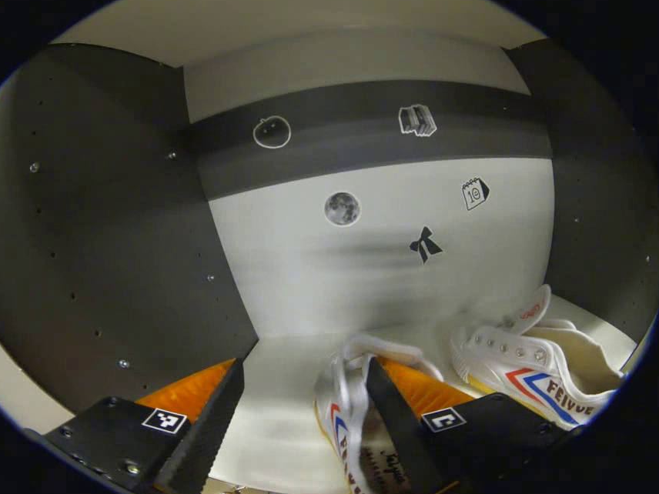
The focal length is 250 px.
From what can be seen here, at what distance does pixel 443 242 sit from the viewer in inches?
11.30

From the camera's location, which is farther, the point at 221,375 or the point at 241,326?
the point at 241,326

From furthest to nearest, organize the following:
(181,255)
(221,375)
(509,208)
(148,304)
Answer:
(509,208) → (181,255) → (148,304) → (221,375)

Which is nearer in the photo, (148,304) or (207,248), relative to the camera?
(148,304)

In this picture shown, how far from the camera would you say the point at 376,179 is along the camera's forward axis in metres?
0.260

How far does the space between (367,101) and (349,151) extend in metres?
0.073

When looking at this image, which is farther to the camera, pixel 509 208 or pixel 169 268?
pixel 509 208

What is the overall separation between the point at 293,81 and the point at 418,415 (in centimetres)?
32.8

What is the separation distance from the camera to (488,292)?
1.009 feet

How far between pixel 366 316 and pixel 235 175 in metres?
0.265

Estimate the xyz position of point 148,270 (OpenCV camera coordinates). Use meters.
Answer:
(-0.148, 0.021, 0.162)

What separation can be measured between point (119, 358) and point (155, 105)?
270 mm

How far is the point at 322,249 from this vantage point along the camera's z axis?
0.290 m

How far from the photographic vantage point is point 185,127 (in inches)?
9.01

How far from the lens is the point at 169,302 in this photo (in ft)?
0.588

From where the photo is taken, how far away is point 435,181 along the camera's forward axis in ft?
0.851

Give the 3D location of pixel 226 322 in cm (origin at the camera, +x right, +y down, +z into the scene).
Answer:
(-12.5, 10.4, 26.9)

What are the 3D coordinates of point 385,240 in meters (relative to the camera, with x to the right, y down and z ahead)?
(0.066, -0.009, 0.286)

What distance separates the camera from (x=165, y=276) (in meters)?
0.181

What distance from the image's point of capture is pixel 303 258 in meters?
0.294

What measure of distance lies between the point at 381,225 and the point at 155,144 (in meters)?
0.266

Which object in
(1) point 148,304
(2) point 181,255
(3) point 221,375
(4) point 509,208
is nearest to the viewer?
(3) point 221,375

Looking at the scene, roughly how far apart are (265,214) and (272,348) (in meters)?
0.210
